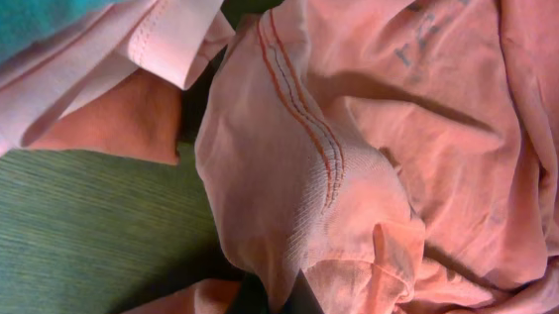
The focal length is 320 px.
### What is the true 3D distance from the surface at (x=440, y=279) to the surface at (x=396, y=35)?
Roughly 201 mm in a straight line.

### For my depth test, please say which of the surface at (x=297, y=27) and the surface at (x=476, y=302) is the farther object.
The surface at (x=476, y=302) is the more distant one.

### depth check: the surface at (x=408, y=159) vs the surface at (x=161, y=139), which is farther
The more distant is the surface at (x=408, y=159).

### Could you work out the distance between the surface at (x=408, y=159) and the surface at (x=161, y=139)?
Straight line: 173 mm.

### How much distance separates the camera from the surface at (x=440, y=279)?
The depth is 269 mm.

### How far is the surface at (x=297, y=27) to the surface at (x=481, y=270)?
The distance is about 285 mm.

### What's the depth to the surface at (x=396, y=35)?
Its depth is about 206 mm.

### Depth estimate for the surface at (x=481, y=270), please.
299 mm from the camera.

